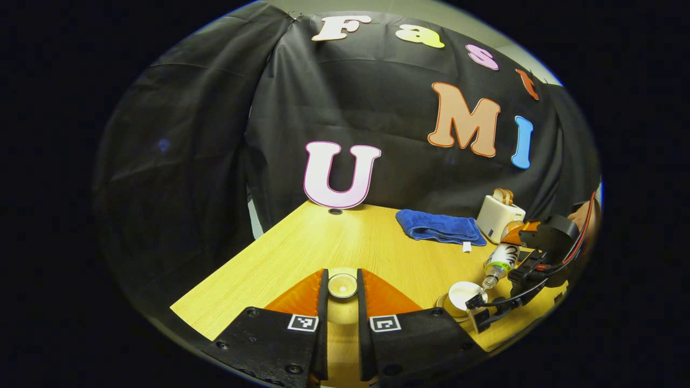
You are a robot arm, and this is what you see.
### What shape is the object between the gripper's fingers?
Round

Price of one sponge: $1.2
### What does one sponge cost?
One sponge costs $1.2.

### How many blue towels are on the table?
Just one

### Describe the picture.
A fisheye view shows a gripper over a wooden table with a blue towel, a white toaster and another robotic device holding a bottle, in front of a black cloth with colourful letters.

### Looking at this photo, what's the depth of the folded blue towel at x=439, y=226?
about 515 mm

